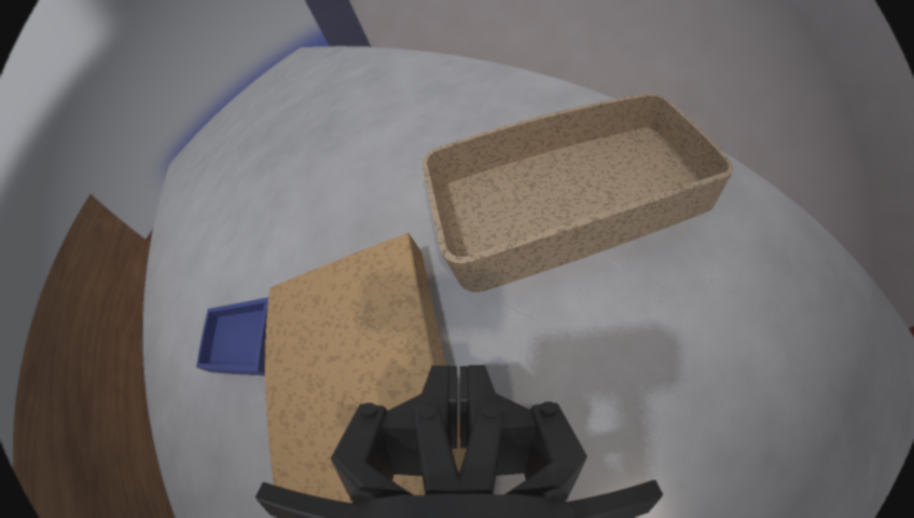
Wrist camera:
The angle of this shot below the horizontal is 57 deg.
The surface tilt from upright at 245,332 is 90 deg.
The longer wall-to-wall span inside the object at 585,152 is 17 centimetres.
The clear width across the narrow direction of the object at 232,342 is 4 centimetres.
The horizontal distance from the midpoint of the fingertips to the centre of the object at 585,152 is 13 centimetres.
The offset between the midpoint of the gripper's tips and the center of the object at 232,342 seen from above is 18 centimetres.
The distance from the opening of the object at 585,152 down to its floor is 3 centimetres.
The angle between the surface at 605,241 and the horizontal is 90 deg.
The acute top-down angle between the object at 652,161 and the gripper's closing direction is 12 deg.
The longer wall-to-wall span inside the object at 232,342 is 8 centimetres.
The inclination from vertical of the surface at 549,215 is 90 deg.
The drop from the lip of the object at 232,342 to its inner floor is 1 centimetre.
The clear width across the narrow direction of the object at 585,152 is 8 centimetres.
